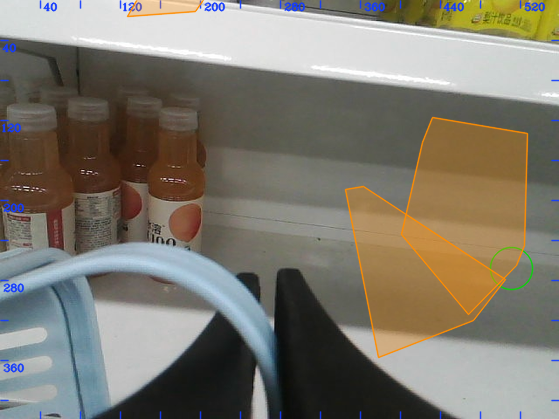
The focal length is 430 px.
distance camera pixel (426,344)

47.0 cm

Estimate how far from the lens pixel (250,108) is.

60.5 cm

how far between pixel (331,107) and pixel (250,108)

11.4 cm

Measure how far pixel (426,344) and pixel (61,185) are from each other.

41.5 cm

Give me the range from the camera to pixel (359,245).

66.6 cm

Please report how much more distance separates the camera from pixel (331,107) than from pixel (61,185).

17.7 cm

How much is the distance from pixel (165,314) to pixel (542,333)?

44.3 cm

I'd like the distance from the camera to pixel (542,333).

51.2 cm

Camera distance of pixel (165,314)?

45.6 cm

